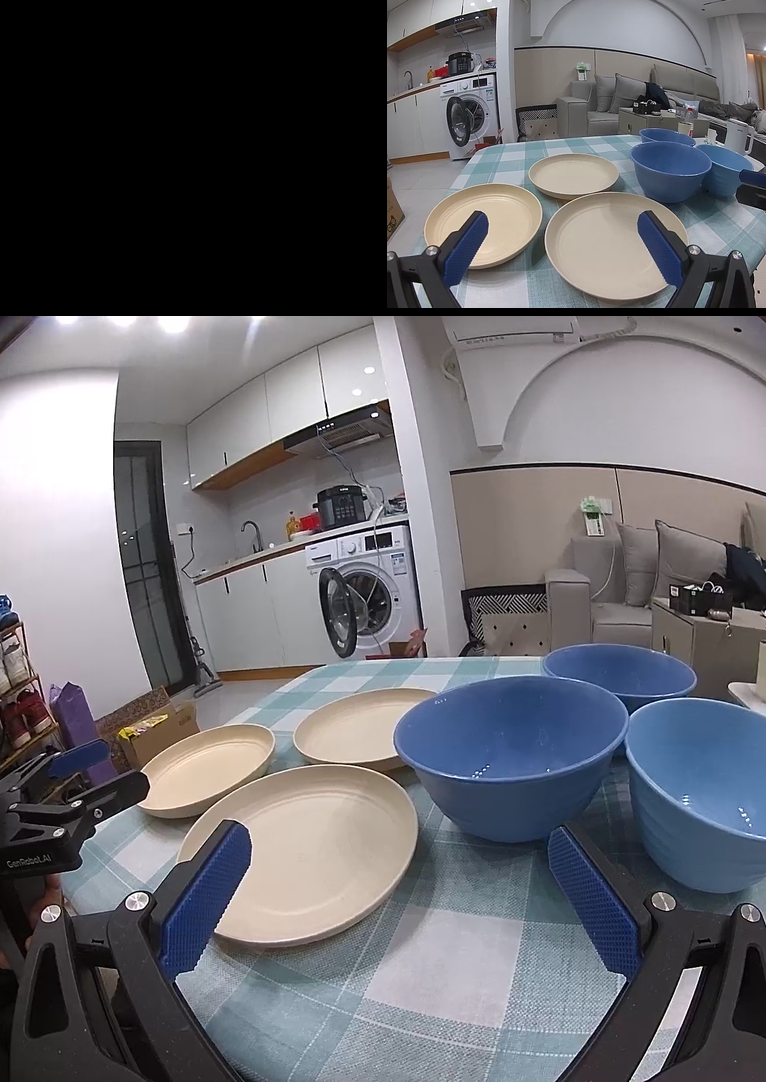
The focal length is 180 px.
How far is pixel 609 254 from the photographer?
0.204 m

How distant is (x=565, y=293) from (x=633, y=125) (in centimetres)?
122.2

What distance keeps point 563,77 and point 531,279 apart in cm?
227.7

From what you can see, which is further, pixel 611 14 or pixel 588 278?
pixel 611 14

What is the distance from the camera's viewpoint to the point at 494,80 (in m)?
1.515

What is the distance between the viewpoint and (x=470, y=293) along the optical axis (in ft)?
0.428

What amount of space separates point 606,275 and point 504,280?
0.398 feet

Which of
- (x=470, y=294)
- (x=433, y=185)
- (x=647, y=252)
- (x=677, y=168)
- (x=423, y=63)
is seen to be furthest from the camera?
(x=423, y=63)

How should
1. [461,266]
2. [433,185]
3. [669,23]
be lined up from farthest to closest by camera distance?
[669,23] > [433,185] > [461,266]

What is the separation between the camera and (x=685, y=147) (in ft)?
1.155

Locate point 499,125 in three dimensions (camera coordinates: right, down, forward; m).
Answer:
(-0.780, -0.293, 1.681)

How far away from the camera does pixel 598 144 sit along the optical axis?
2.148 feet

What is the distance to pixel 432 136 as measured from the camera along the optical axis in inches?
60.58

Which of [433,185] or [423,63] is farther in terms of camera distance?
[423,63]

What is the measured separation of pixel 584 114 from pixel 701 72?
2833mm

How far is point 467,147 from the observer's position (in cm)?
159.6

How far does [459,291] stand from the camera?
12.8 cm

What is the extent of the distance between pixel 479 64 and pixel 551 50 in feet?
3.013

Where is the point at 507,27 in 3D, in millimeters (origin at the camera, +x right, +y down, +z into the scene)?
(-645, -1258, 1336)

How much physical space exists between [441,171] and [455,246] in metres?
1.819

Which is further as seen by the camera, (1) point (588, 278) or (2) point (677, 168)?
(2) point (677, 168)

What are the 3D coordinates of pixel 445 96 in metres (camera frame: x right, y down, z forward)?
(-1.285, -0.592, 1.356)

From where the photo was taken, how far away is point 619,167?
466mm
